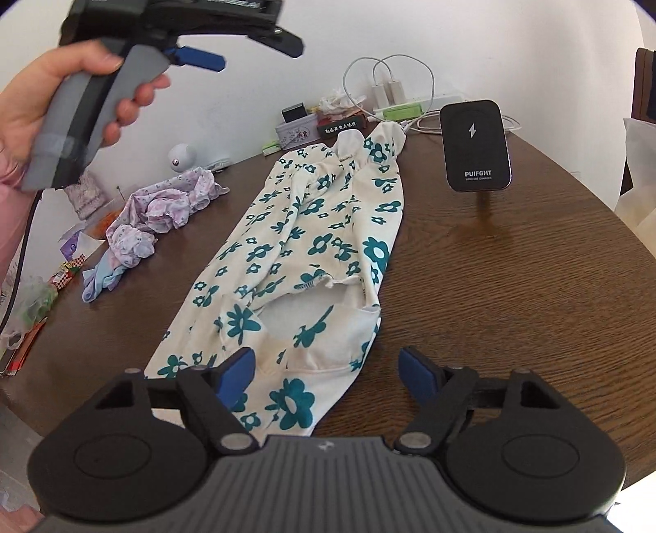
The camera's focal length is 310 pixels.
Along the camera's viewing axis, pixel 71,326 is 40.7cm out.
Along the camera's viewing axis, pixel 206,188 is 54.8cm out.
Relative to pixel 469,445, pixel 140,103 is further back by 8.9cm.
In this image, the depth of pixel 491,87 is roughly 55.8cm.
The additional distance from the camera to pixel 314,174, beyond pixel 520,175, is 13.6cm.
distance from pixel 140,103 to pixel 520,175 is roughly 37.1cm
